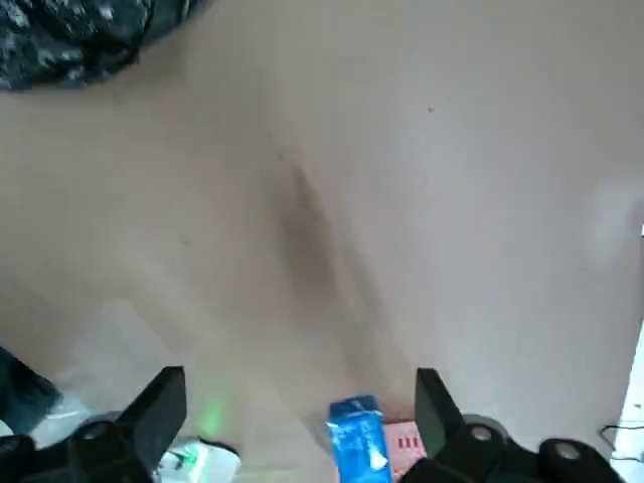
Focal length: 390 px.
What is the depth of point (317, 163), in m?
0.516
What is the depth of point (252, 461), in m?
1.080
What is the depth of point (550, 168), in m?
0.506
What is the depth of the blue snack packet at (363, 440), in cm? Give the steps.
Actual size ≈ 10.9 cm
Edge pixels: (333, 446), (383, 437)
Size in the image = √((383 − 333)² + (446 − 437)²) = 51 px
Distance from the camera = focal length × actual size / size in the image = 390 × 10.9 / 51 = 83.4 cm
